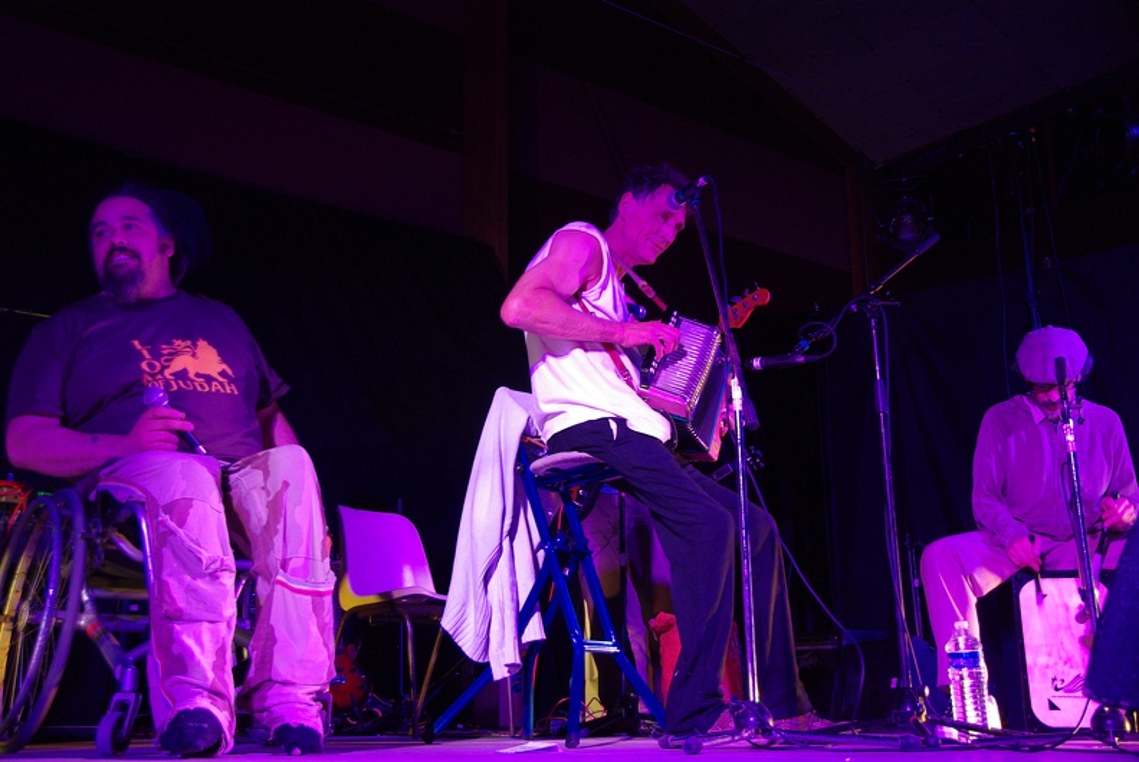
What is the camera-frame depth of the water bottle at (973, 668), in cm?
349.6
